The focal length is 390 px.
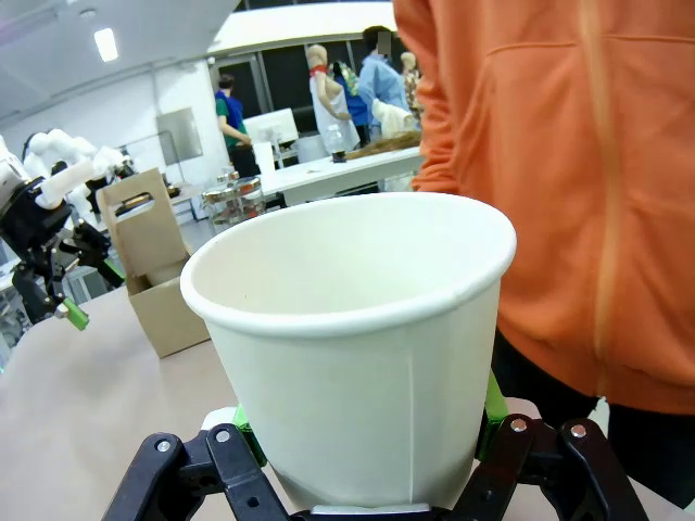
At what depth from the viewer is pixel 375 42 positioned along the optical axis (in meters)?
2.54

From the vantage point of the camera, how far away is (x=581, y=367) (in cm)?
28.6

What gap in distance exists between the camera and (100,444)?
31.7 centimetres

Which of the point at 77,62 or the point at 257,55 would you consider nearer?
the point at 77,62

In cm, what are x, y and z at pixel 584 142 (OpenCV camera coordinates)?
(15.0, -8.0, 21.0)

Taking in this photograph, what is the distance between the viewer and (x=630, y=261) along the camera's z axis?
0.21 m

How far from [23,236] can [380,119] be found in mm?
2523

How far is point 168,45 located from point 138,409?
560.1 centimetres

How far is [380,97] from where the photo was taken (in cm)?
263.4

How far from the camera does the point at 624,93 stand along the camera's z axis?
0.17 meters

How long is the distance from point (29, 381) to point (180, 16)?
4.41 metres

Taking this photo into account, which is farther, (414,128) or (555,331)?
(414,128)

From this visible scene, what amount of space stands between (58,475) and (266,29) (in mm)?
6648

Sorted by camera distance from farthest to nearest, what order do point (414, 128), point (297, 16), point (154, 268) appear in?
point (297, 16)
point (414, 128)
point (154, 268)

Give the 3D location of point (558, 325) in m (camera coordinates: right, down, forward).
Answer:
(0.164, 0.043, 0.276)

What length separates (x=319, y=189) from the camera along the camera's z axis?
1.61 meters

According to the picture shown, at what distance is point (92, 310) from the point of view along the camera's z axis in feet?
2.19
